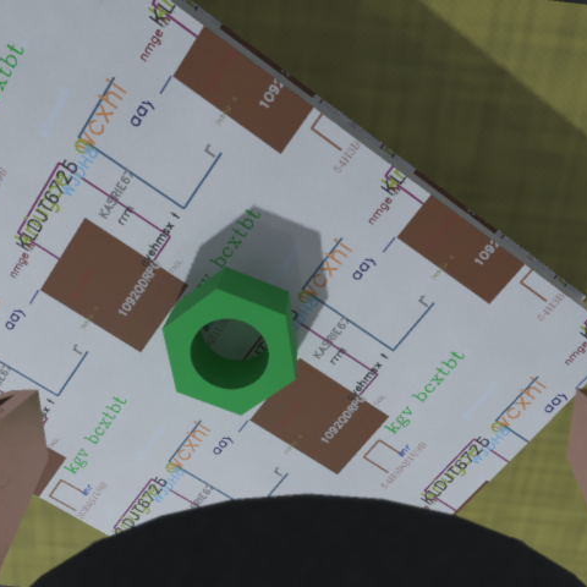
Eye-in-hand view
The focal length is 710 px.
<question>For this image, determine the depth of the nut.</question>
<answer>About 7.7 in from the camera.</answer>
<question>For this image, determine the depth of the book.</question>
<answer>About 7.4 in from the camera.</answer>
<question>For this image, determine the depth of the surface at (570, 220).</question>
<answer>About 8.7 in from the camera.</answer>
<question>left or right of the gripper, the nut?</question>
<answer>It's left for the nut.</answer>
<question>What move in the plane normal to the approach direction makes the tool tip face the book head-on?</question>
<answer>The move is 2.0 in left and 0.8 in up.</answer>
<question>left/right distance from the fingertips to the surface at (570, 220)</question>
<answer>Estimate: 3.2 in right.</answer>
